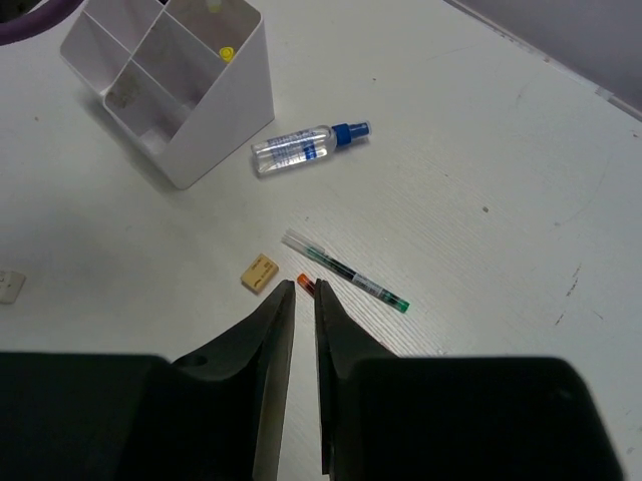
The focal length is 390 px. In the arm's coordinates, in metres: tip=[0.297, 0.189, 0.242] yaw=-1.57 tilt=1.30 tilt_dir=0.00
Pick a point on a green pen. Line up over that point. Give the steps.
Green pen: at (293, 239)
Spot straight below the gripper: (319, 364)
Error right in the picture ≈ -0.027 m
Error up in the picture ≈ 0.121 m
Picture right, in the arm's axes = (cos(yaw), sin(yaw)) = (cos(-1.57), sin(-1.57)) = (0.001, -1.000)
Picture up, in the arm's axes = (-sin(yaw), cos(yaw)) = (1.000, 0.001)
Move = error right × picture right + error up × picture up = -0.027 × (0.001, -1.000) + 0.121 × (1.000, 0.001) = (0.121, 0.027) m
New position = tip + move = (0.297, 0.189) + (0.121, 0.027) = (0.418, 0.216) m
Length of the move = √(0.121² + 0.027²) = 0.124 m
Lined up to begin with (within 0.02 m)? 0.124 ≥ 0.02, so no
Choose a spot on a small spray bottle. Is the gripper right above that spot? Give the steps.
Small spray bottle: at (277, 154)
Spot straight below the gripper: (319, 364)
Error right in the picture ≈ -0.046 m
Error up in the picture ≈ 0.212 m
Picture right, in the arm's axes = (cos(yaw), sin(yaw)) = (cos(-1.57), sin(-1.57)) = (0.001, -1.000)
Picture up, in the arm's axes = (-sin(yaw), cos(yaw)) = (1.000, 0.001)
Move = error right × picture right + error up × picture up = -0.046 × (0.001, -1.000) + 0.212 × (1.000, 0.001) = (0.212, 0.046) m
New position = tip + move = (0.297, 0.189) + (0.212, 0.046) = (0.509, 0.235) m
Length of the move = √(0.212² + 0.046²) = 0.217 m
Lined up (within 0.02 m)? 0.217 ≥ 0.02, so no
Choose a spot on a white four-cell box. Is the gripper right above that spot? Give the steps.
White four-cell box: at (219, 112)
Spot straight below the gripper: (319, 364)
Error right in the picture ≈ -0.097 m
Error up in the picture ≈ 0.225 m
Picture right, in the arm's axes = (cos(yaw), sin(yaw)) = (cos(-1.57), sin(-1.57)) = (0.001, -1.000)
Picture up, in the arm's axes = (-sin(yaw), cos(yaw)) = (1.000, 0.001)
Move = error right × picture right + error up × picture up = -0.097 × (0.001, -1.000) + 0.225 × (1.000, 0.001) = (0.225, 0.097) m
New position = tip + move = (0.297, 0.189) + (0.225, 0.097) = (0.522, 0.286) m
Length of the move = √(0.225² + 0.097²) = 0.245 m
Lined up (within 0.02 m)? 0.245 ≥ 0.02, so no
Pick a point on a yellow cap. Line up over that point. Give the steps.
Yellow cap: at (226, 52)
Spot straight below the gripper: (319, 364)
Error right in the picture ≈ -0.081 m
Error up in the picture ≈ 0.249 m
Picture right, in the arm's axes = (cos(yaw), sin(yaw)) = (cos(-1.57), sin(-1.57)) = (0.001, -1.000)
Picture up, in the arm's axes = (-sin(yaw), cos(yaw)) = (1.000, 0.001)
Move = error right × picture right + error up × picture up = -0.081 × (0.001, -1.000) + 0.249 × (1.000, 0.001) = (0.249, 0.081) m
New position = tip + move = (0.297, 0.189) + (0.249, 0.081) = (0.546, 0.270) m
Length of the move = √(0.249² + 0.081²) = 0.262 m
Lined up to begin with (within 0.02 m)? 0.262 ≥ 0.02, so no
